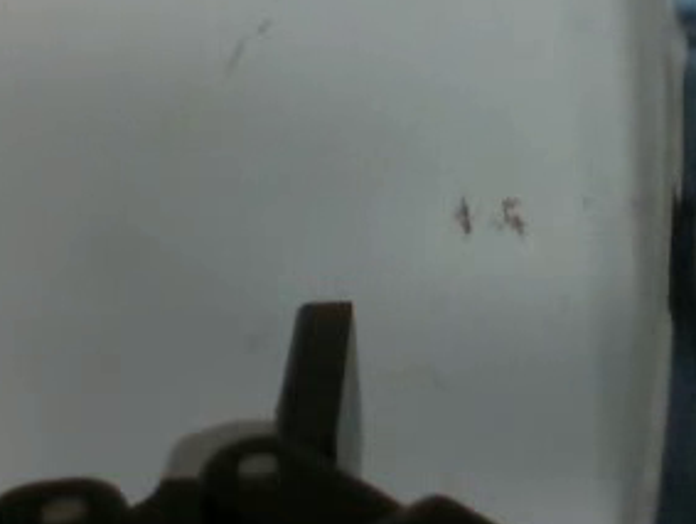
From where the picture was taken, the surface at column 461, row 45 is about 29.1 centimeters away.
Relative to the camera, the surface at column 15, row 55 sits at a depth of 31.1 centimeters.
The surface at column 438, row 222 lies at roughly 29.3 centimeters from the camera.
